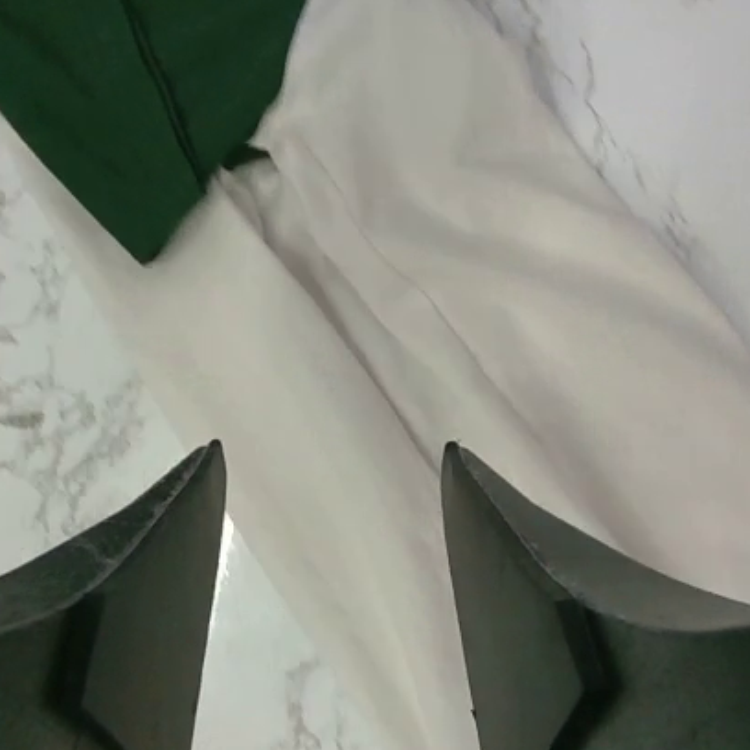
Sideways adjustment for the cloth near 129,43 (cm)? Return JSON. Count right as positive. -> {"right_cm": -9.7}
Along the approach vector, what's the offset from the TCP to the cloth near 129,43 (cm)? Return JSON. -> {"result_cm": 25.8}
